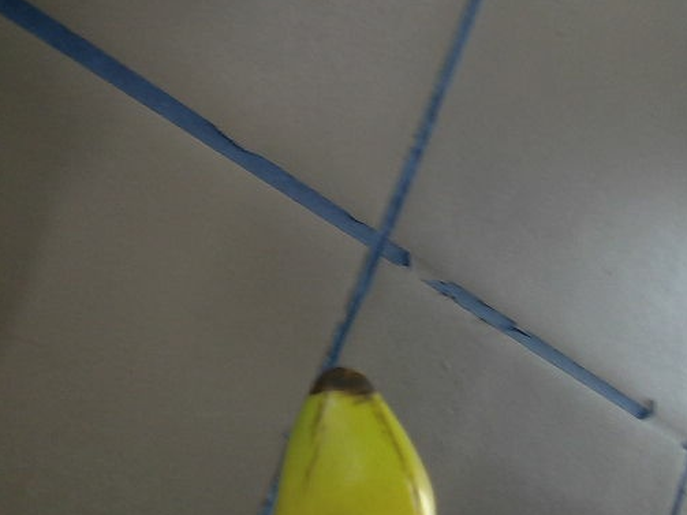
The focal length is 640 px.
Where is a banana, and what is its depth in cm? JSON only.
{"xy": [357, 496], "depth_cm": 11.7}
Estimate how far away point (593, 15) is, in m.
0.296
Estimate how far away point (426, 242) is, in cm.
27.7
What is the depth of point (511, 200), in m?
0.290
